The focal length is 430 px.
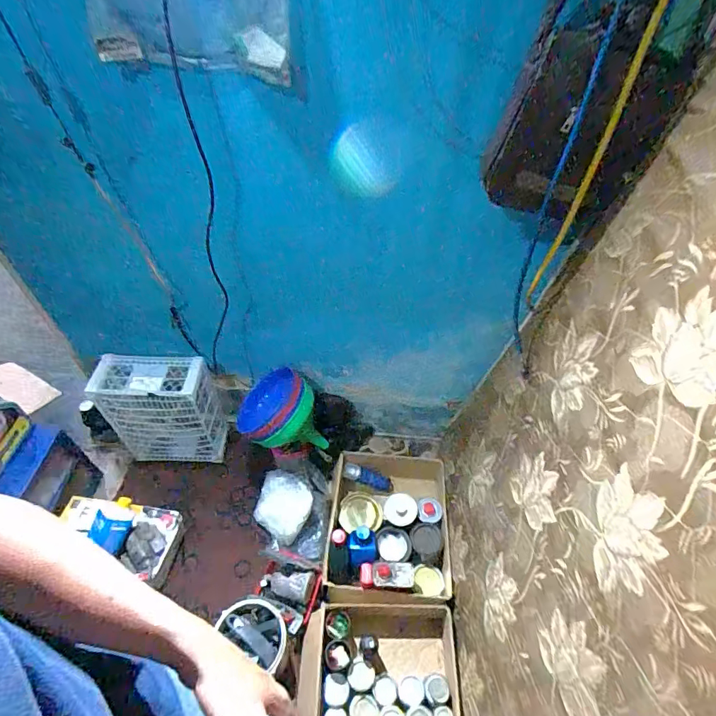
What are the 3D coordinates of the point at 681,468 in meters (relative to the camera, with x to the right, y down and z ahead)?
(0.416, 0.142, 0.559)

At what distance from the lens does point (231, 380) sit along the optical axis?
4.673ft

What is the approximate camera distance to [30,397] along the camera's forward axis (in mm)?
1469

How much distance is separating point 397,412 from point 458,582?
0.553 meters

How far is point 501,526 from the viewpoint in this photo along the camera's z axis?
101.1 centimetres

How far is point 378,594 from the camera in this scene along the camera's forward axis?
45.84 inches

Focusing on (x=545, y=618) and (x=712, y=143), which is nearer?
(x=712, y=143)

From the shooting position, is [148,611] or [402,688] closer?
[148,611]

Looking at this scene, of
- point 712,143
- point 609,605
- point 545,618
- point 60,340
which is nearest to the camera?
point 712,143

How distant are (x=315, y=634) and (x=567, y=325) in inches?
39.63

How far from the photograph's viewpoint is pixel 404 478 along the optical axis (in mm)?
1431

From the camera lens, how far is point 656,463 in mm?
597

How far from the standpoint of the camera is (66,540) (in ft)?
1.271

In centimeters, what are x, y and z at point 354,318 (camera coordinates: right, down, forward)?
(-1.1, -10.8, 119.7)

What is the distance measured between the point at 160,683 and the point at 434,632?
1.023 meters

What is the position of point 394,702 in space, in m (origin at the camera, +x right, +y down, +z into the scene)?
(0.090, 0.852, 1.076)

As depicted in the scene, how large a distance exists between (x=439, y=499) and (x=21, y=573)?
3.889 feet

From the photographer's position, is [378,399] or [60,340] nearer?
[378,399]

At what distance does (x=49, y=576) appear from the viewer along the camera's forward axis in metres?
0.358

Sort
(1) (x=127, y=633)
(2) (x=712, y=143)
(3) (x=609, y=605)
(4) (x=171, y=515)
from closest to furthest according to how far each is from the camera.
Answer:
(1) (x=127, y=633)
(2) (x=712, y=143)
(3) (x=609, y=605)
(4) (x=171, y=515)

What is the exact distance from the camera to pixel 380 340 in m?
1.243

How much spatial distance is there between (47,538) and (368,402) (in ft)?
3.804

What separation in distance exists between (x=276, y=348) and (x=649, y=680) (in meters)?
1.085
